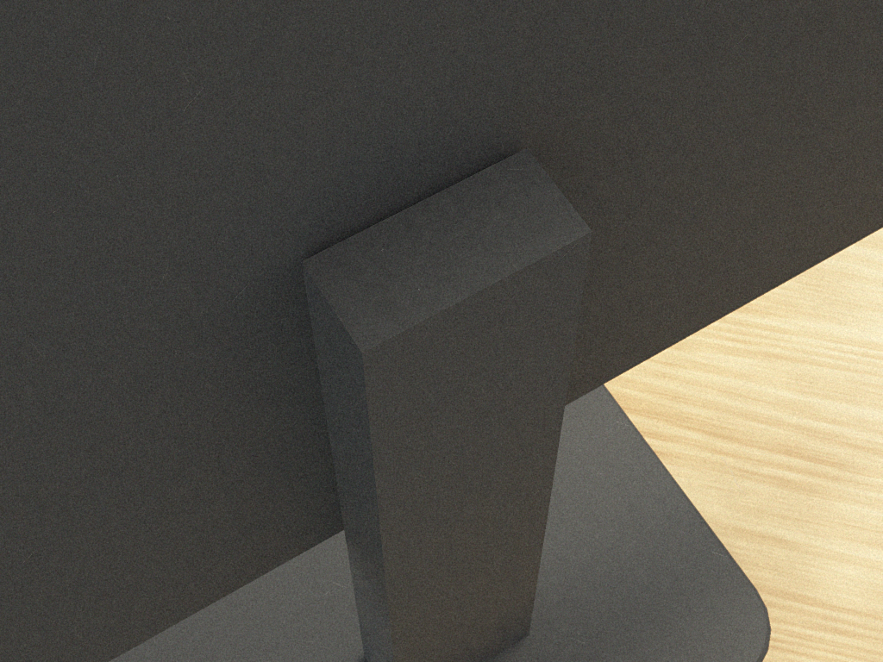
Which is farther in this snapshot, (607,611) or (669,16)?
(607,611)

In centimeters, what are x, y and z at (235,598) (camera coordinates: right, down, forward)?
(-7.6, 9.9, 55.2)

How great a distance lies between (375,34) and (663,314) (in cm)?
20.2

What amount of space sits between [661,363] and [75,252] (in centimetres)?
38.0

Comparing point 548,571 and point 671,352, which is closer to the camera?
point 548,571

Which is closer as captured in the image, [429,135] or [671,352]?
[429,135]

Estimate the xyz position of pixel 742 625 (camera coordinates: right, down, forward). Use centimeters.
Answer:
(11.0, 10.8, 54.6)

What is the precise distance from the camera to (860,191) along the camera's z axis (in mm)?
453

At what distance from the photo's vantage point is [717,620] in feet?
1.79

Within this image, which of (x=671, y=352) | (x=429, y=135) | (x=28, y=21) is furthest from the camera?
(x=671, y=352)

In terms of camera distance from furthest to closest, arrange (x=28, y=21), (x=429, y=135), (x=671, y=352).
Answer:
1. (x=671, y=352)
2. (x=429, y=135)
3. (x=28, y=21)

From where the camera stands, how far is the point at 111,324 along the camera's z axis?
288 millimetres

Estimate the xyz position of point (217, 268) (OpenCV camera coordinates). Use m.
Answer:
(-0.044, -0.012, 0.293)

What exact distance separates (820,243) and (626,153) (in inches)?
5.59

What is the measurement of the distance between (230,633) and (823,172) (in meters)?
0.27

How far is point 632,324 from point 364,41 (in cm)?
19.3

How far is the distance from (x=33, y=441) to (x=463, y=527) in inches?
5.57

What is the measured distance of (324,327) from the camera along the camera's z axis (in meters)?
0.32

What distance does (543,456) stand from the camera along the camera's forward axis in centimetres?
40.1

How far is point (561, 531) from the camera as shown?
564 millimetres

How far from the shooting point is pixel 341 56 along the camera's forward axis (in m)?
0.26

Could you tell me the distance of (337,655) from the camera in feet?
1.77

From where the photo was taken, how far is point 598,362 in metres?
0.45
